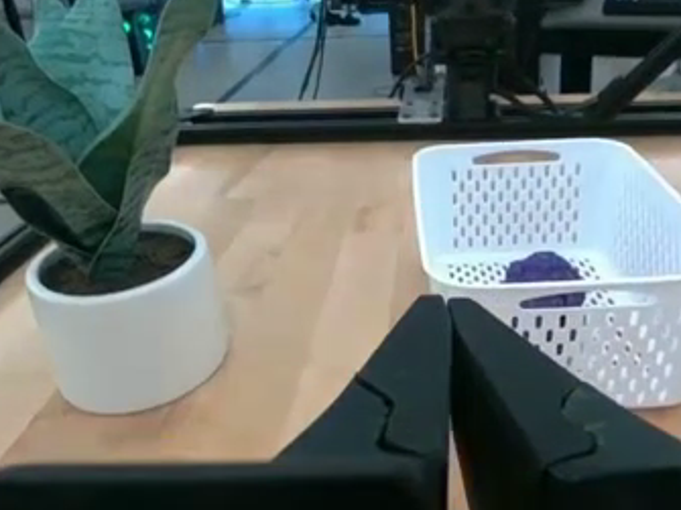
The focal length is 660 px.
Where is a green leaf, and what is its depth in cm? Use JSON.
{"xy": [43, 108], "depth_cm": 31.4}
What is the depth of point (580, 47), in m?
1.04
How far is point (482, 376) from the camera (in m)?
0.08
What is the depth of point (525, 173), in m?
0.47
